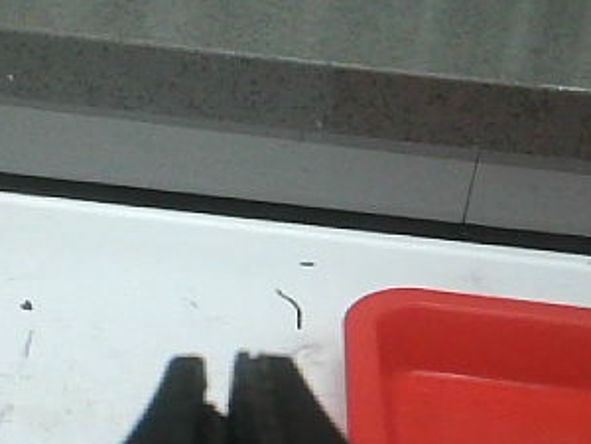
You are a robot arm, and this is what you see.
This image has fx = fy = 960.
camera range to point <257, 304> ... 47.0cm
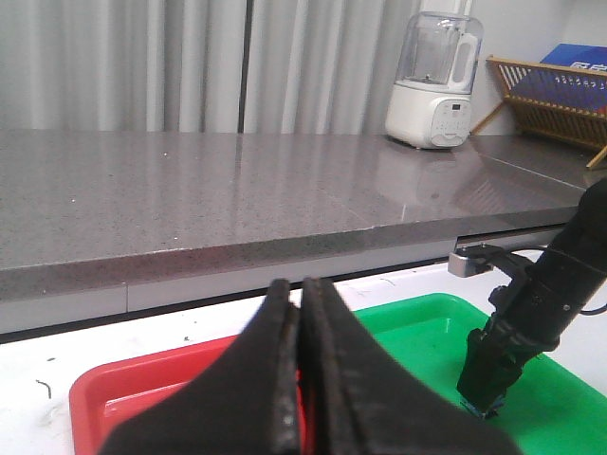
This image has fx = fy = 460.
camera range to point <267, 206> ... 77.8cm
